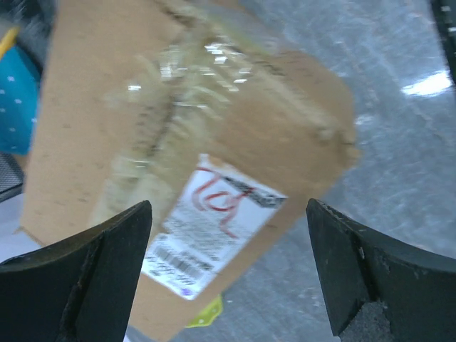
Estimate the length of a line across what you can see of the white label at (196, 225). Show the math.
Actual span: about 5.3 cm
Edges: (171, 211), (240, 250)
Span in pixels = sqrt((240 - 171)^2 + (250 - 211)^2) = 79 px
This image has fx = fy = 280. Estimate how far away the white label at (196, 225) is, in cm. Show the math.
Distance = focal length * actual span / span in pixels = 280 * 5.3 / 79 = 18.8 cm
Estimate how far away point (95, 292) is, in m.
0.089
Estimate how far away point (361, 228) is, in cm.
10.2
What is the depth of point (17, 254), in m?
0.545
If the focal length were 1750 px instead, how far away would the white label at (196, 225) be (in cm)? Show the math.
Distance = focal length * actual span / span in pixels = 1750 * 5.3 / 79 = 117.4 cm
